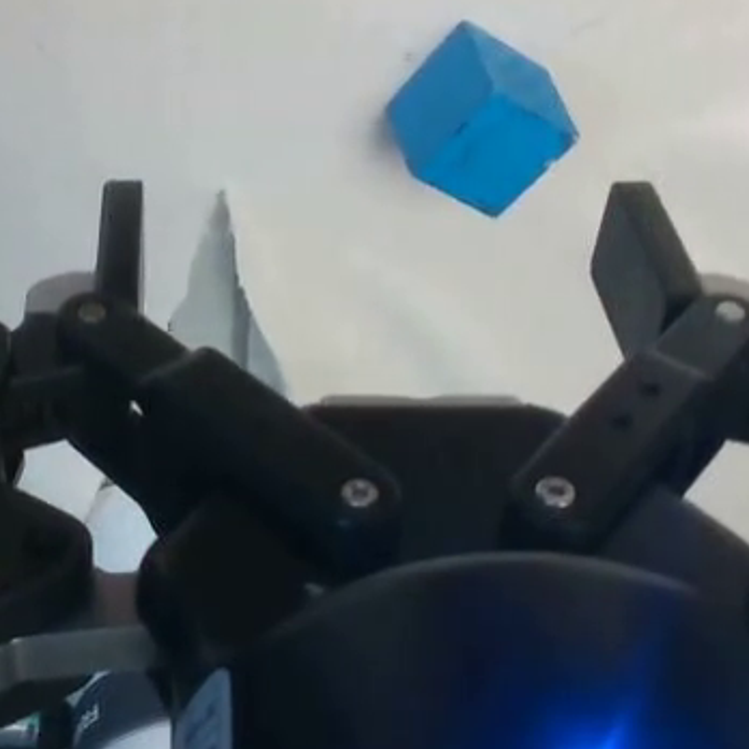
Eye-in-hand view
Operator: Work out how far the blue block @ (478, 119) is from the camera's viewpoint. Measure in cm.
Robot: Depth: 51.5 cm.
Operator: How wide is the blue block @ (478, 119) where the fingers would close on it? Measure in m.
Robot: 0.068 m wide.
